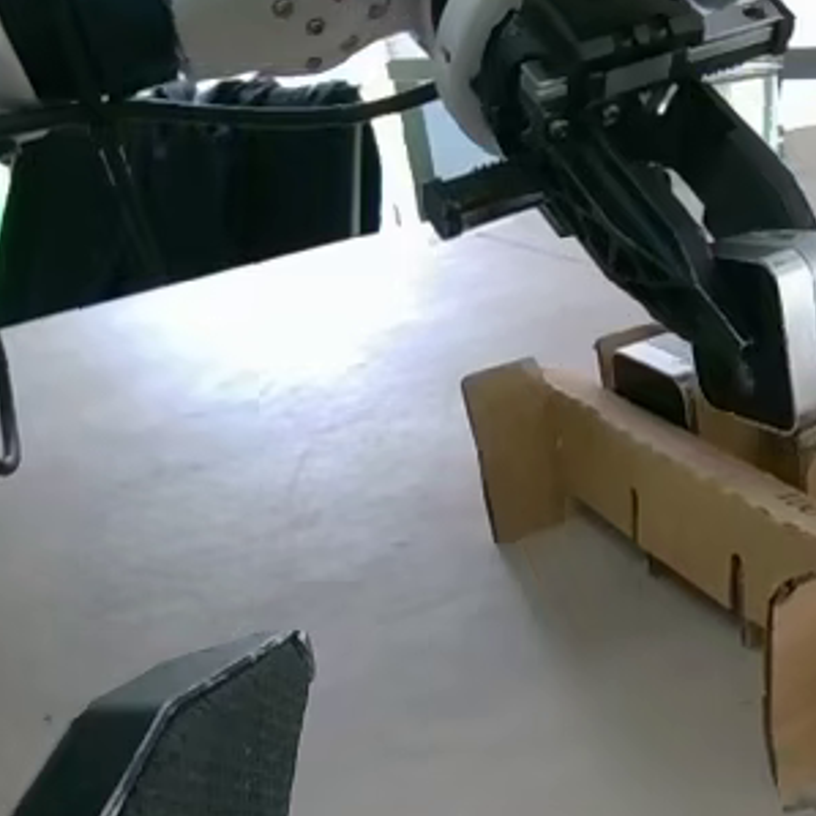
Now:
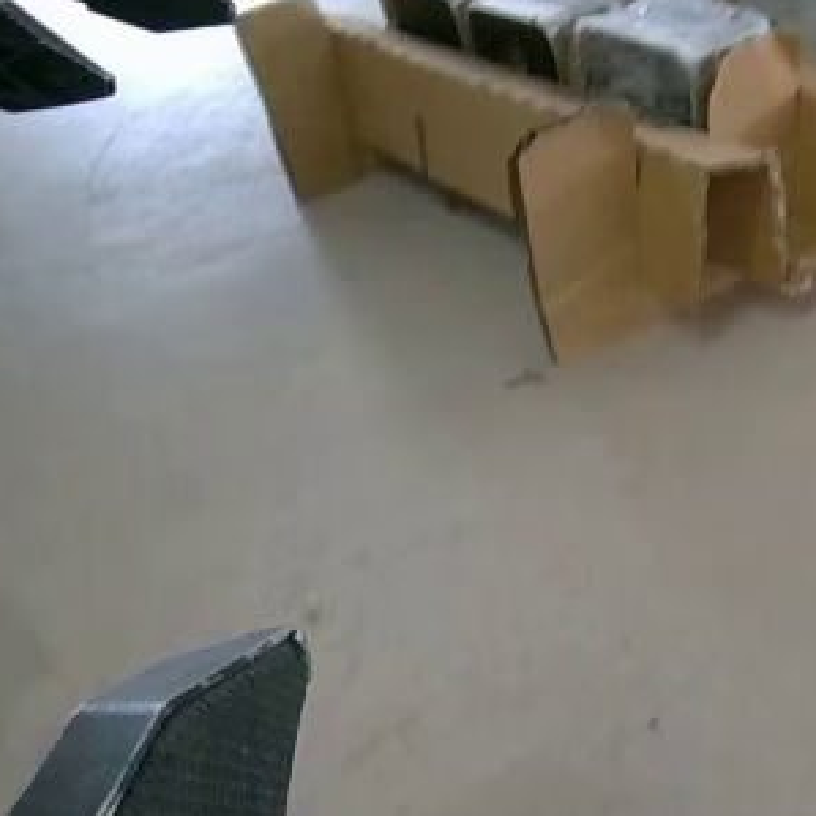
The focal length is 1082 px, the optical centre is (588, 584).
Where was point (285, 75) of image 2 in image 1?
[500, 430]
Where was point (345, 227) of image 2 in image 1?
[544, 577]
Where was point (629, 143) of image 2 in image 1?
out of view
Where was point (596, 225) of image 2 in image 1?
out of view
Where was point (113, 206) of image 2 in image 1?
[313, 525]
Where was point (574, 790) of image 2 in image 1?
out of view
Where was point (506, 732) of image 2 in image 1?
out of view
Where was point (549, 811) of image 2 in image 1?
out of view
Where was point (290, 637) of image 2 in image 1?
on the gripper
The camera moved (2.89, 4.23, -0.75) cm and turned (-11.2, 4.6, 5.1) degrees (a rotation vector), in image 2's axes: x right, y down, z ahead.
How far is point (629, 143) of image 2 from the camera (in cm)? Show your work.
Match in image 1: out of view, so can't triangulate
Estimated depth: about 21.1 cm
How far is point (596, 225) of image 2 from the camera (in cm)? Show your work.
Match in image 1: out of view, so can't triangulate
Estimated depth: about 21.5 cm
